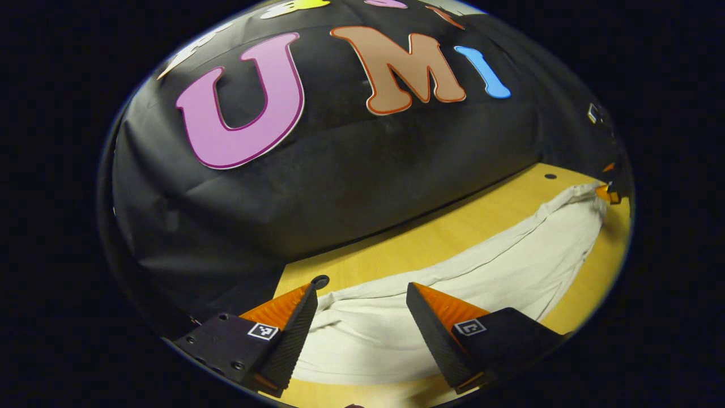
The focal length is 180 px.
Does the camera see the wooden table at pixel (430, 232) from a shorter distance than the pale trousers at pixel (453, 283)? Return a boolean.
false
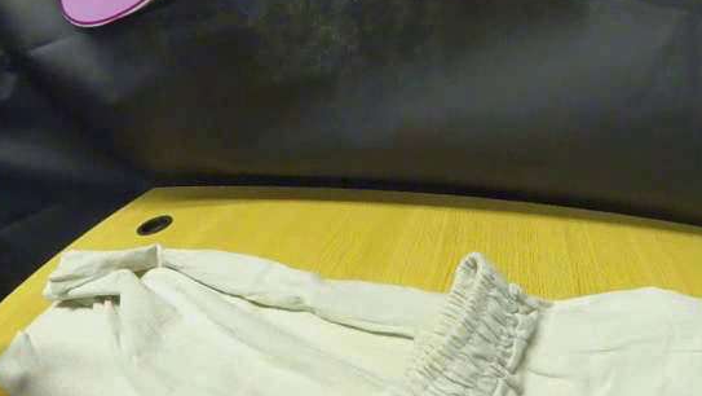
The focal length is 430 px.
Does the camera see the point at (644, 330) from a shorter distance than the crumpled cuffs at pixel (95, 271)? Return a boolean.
true
